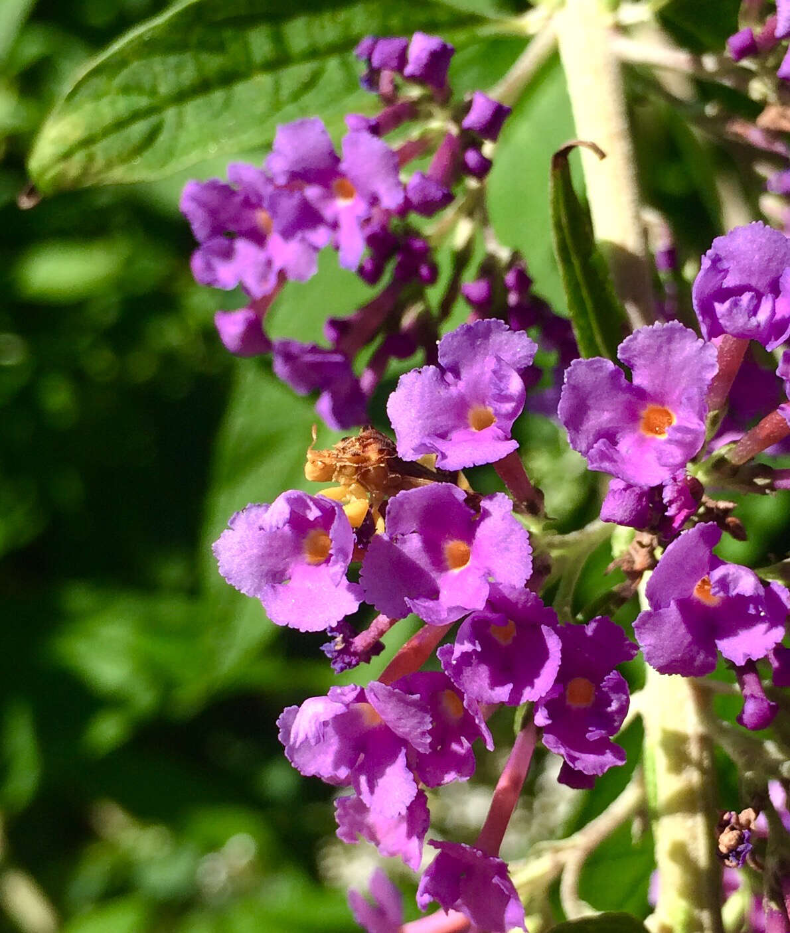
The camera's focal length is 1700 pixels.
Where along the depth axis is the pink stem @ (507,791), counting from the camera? 10.6 cm
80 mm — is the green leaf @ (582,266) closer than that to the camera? No
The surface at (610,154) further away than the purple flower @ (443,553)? Yes
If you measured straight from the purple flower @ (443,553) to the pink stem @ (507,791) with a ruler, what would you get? 1.9 cm
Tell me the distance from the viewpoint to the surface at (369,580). 9.4 cm
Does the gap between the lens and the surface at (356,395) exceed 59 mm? Yes
